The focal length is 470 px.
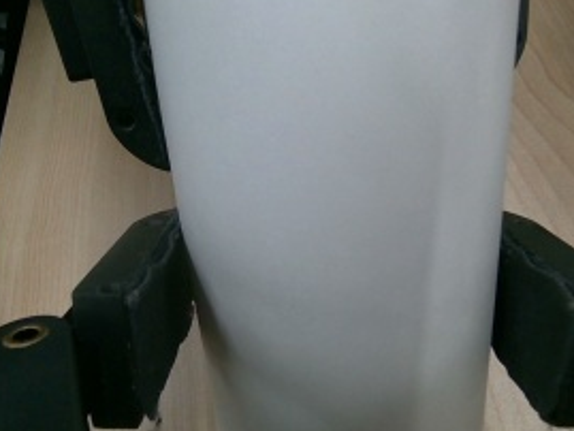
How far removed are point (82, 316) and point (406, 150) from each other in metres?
0.05

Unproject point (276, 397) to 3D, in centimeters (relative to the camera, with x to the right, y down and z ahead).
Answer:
(-0.2, 3.0, 7.7)

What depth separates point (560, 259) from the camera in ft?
0.24

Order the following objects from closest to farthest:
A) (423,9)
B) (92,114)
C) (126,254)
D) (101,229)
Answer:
(423,9) → (126,254) → (101,229) → (92,114)

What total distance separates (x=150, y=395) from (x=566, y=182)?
0.16 metres

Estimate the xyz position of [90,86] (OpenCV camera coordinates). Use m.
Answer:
(-0.101, -0.066, 0.239)

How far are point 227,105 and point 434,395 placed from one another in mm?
56

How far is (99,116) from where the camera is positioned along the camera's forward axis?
228 mm

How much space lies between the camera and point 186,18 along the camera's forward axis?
0.06m

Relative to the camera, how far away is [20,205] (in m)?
0.21

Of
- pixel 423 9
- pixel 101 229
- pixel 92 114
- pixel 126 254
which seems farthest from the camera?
pixel 92 114

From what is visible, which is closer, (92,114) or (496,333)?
(496,333)

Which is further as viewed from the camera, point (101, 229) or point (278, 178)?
point (101, 229)

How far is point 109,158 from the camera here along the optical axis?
21.3 centimetres

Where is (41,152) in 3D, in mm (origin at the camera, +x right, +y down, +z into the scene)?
(-118, -30, 223)

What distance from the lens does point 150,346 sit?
0.232 ft

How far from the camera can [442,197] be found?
0.06 m

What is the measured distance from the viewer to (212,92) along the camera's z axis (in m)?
0.06

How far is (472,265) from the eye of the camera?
0.07m

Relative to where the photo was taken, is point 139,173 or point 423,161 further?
point 139,173

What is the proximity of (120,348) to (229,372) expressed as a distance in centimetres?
2.4

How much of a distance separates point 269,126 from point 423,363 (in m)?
0.04

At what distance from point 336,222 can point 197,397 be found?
0.12 m
